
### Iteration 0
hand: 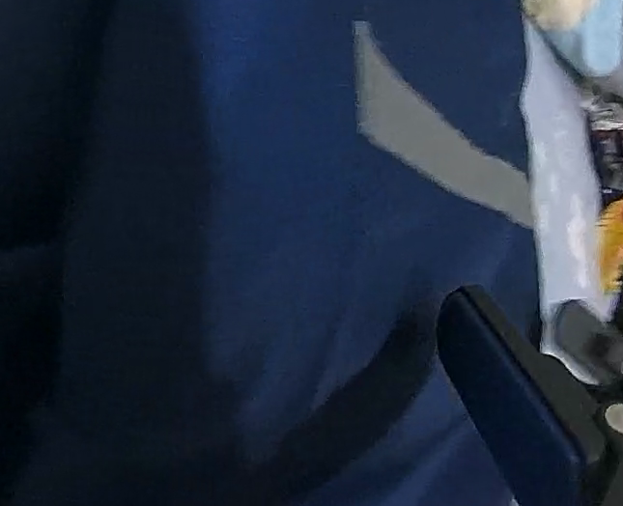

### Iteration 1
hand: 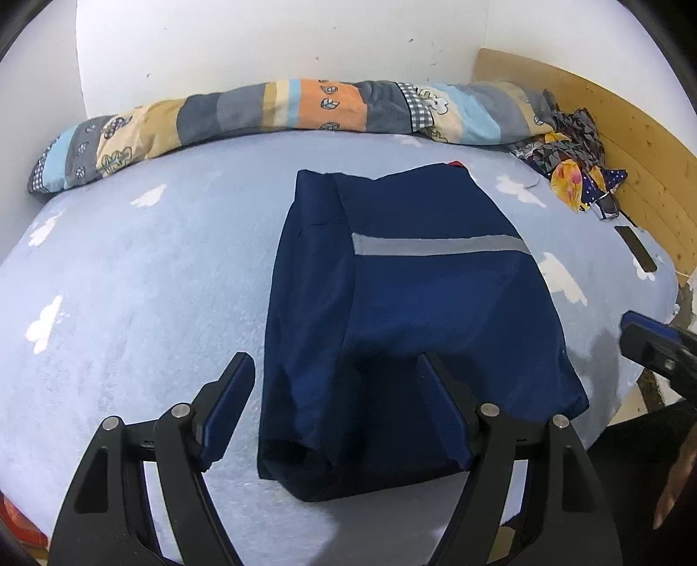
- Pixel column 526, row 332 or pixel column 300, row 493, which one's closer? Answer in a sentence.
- Looking at pixel column 300, row 493 and pixel column 526, row 332, what sits nearer the lens is pixel column 300, row 493.
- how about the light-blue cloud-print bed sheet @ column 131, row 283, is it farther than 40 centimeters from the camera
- nope
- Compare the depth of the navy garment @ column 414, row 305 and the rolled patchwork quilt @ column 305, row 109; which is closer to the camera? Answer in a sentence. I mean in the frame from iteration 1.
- Of the navy garment @ column 414, row 305 and the rolled patchwork quilt @ column 305, row 109, the one in front from the camera's view is the navy garment.
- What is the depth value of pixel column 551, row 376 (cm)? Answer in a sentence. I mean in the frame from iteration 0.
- From the lens, pixel column 551, row 376 is about 9.1 centimeters away.
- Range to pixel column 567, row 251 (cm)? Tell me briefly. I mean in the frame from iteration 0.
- Pixel column 567, row 251 sits 61.0 centimeters from the camera.
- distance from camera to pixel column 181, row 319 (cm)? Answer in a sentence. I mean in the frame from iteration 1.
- Pixel column 181, row 319 has a depth from the camera of 23.8 centimeters.
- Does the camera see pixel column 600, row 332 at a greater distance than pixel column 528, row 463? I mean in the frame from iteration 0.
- yep
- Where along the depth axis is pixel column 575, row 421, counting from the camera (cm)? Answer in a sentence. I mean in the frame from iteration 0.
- The photo places pixel column 575, row 421 at a depth of 8.1 centimeters.
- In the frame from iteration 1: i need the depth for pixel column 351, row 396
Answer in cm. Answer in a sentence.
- In camera coordinates, pixel column 351, row 396 has a depth of 15.1 centimeters.
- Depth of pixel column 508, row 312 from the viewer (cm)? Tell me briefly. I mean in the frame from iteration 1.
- The depth of pixel column 508, row 312 is 18.8 centimeters.
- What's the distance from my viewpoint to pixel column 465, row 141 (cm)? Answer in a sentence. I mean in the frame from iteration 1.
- The z-distance from the camera to pixel column 465, row 141 is 63.3 centimeters.
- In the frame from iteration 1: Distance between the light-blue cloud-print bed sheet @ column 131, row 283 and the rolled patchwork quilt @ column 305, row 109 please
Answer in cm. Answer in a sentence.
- distance from the light-blue cloud-print bed sheet @ column 131, row 283 to the rolled patchwork quilt @ column 305, row 109 is roughly 56.0 centimeters
